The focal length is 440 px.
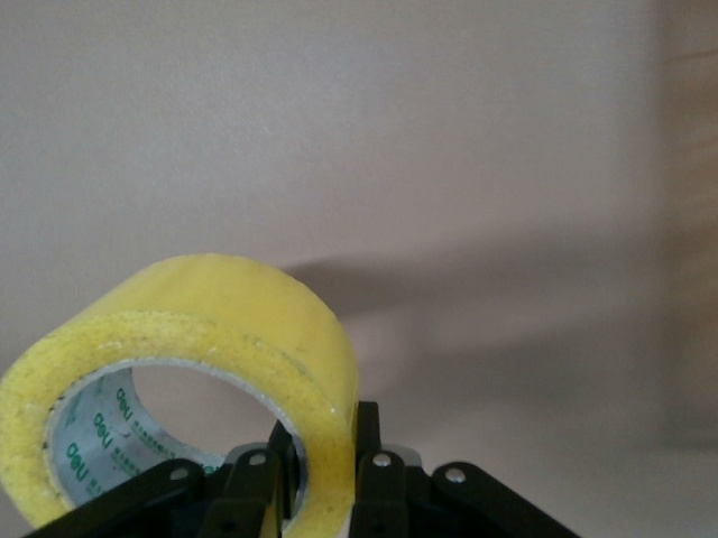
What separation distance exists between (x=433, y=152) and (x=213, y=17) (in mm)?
143

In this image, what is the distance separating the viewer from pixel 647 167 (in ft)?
0.785

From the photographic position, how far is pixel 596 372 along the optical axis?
0.263 metres

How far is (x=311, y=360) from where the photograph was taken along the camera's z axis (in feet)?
0.402

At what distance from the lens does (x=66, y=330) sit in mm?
110

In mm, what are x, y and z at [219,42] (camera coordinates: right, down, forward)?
(-79, -128, 240)

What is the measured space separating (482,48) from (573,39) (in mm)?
48

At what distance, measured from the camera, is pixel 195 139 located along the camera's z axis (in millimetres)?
250

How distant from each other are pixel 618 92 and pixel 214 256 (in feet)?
0.745

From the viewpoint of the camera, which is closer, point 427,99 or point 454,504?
point 454,504

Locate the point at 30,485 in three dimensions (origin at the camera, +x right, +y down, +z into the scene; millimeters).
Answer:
(-96, 62, 124)

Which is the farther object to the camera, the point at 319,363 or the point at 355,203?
the point at 355,203

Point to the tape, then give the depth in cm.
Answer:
(224, 314), 11.5 cm

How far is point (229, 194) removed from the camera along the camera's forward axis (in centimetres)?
25.5

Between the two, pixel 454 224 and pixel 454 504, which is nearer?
pixel 454 504

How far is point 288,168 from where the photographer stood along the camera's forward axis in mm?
251

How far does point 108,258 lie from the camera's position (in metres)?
0.265

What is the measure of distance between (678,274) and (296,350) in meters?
0.240
